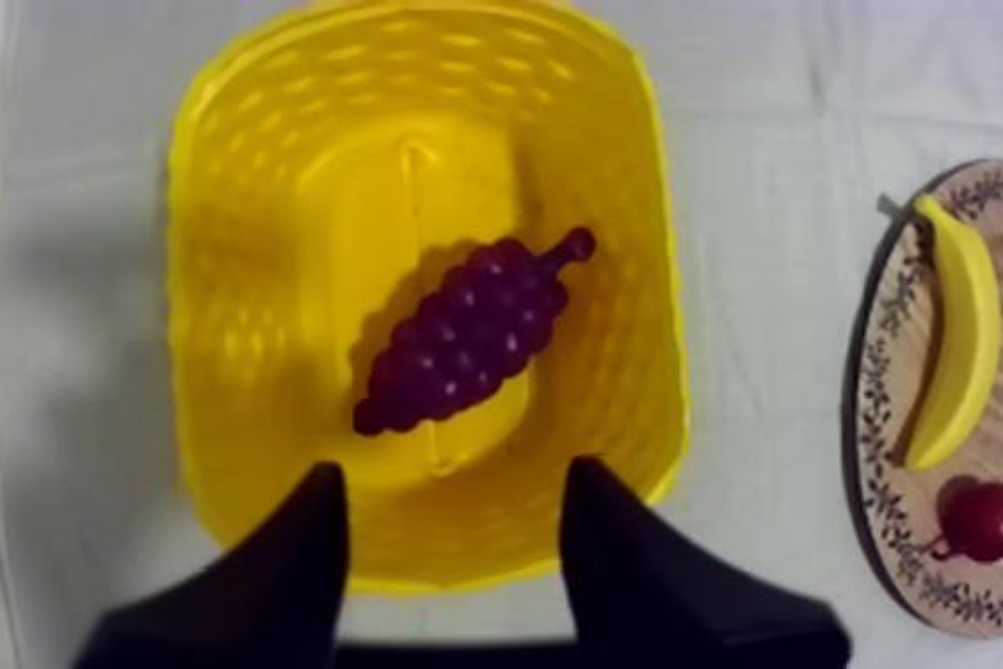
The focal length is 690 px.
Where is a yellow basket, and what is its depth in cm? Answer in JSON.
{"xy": [406, 128], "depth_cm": 35.5}
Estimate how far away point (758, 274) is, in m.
0.354
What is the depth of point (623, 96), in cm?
25.9
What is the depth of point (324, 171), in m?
0.358
